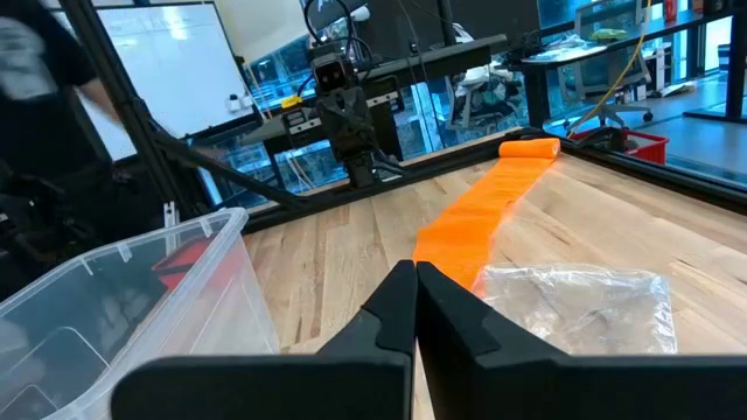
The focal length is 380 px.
How far sideways must you move the gripper to be aligned with the orange fabric located at <452, 245>?
1) right: 3 inches 2) left: 3 inches

1

